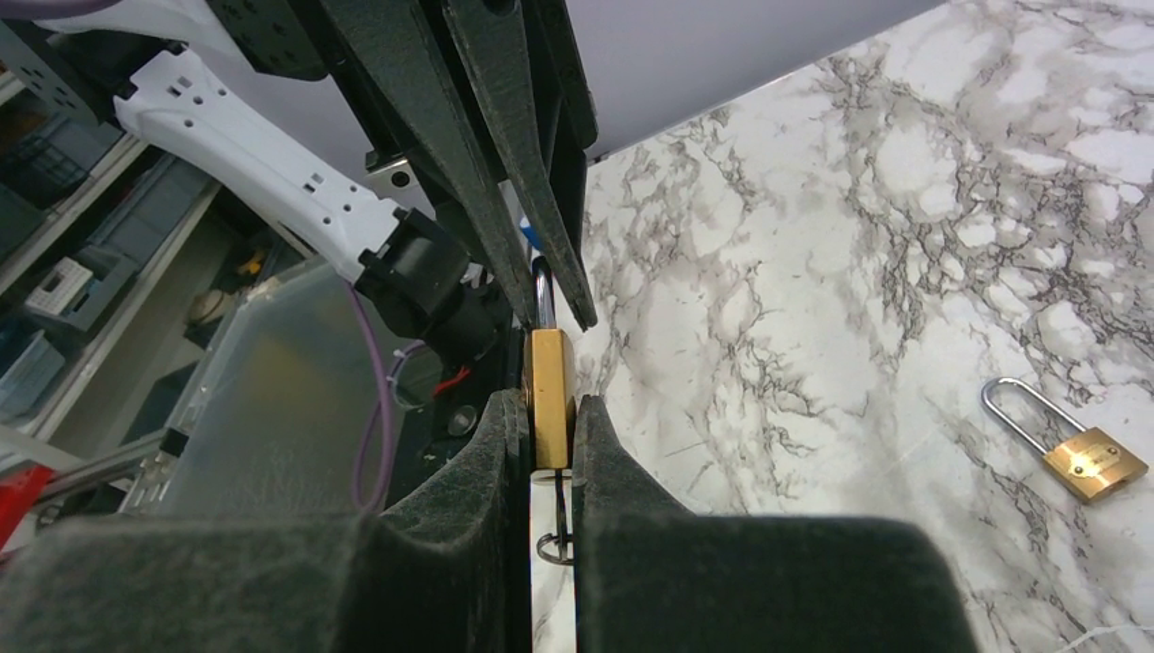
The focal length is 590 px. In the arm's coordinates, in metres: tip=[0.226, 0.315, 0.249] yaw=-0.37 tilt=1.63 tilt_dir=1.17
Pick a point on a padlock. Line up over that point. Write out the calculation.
Padlock: at (1092, 463)
Spot straight below the gripper: (559, 404)
Gap right in the picture ~ 0.165 m
Gap up in the picture ~ 0.055 m (as if seen from straight overhead; perspective puts the point's pixel below the landing spot)
Picture right, in the arm's axes = (cos(yaw), sin(yaw)) = (cos(-0.37), sin(-0.37)) = (0.932, -0.362)
Picture up, in the arm's axes = (-sin(yaw), cos(yaw)) = (0.362, 0.932)
Move = gap right * picture right + gap up * picture up = 0.165 * (0.932, -0.362) + 0.055 * (0.362, 0.932) = (0.174, -0.008) m
New position = tip + move = (0.226, 0.315) + (0.174, -0.008) = (0.400, 0.307) m
Length of the move = sqrt(0.174**2 + (-0.008)**2) = 0.174 m
Already lined up (within 0.02 m)? 0.174 >= 0.02, so no
